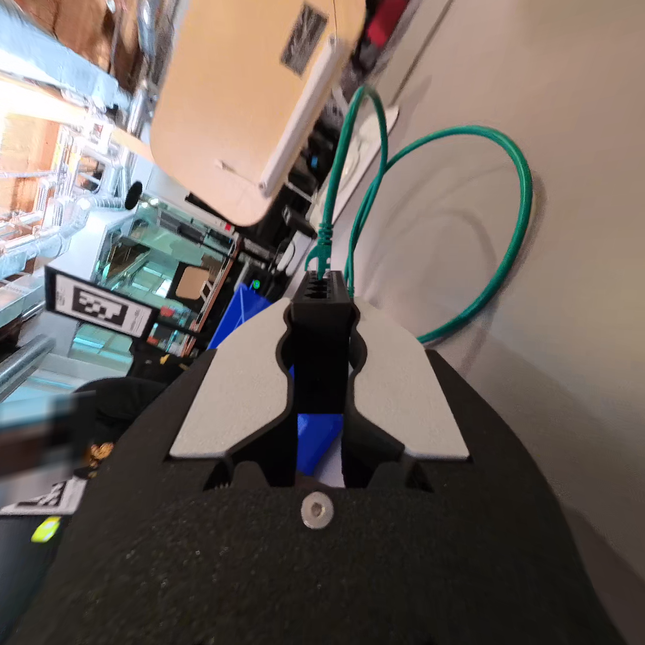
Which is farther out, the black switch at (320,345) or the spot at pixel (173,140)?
The spot at pixel (173,140)

